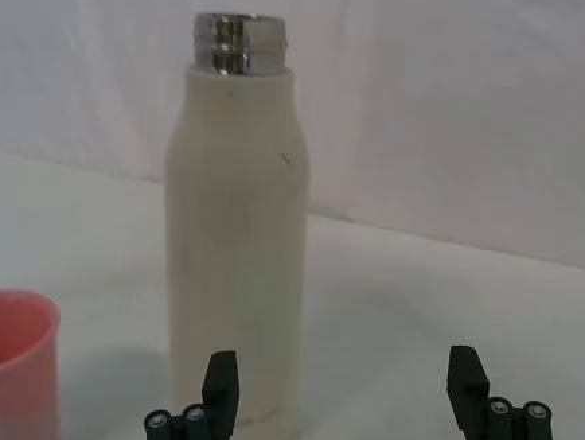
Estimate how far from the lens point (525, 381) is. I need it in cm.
about 35.9 centimeters
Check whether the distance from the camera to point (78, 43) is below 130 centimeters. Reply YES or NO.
YES
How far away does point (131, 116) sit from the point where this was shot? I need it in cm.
about 63.5 centimeters
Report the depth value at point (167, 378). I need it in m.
about 0.351 meters
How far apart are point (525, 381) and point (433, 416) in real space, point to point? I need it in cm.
about 8.0 centimeters
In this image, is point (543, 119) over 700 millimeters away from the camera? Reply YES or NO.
NO
